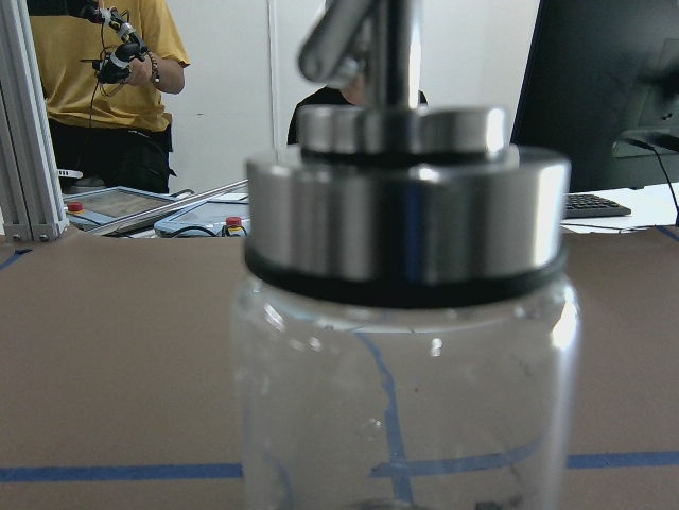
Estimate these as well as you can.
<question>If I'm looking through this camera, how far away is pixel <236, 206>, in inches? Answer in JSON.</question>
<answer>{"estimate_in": 42.4}</answer>
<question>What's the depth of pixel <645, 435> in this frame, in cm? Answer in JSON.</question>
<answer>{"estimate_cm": 29.1}</answer>
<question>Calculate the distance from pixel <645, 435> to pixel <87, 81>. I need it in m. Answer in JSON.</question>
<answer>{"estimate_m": 1.787}</answer>
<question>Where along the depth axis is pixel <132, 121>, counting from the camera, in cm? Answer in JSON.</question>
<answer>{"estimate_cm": 162.0}</answer>
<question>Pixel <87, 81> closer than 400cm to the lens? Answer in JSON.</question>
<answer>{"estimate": true}</answer>
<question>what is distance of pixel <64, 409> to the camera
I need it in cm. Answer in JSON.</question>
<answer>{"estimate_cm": 31.3}</answer>
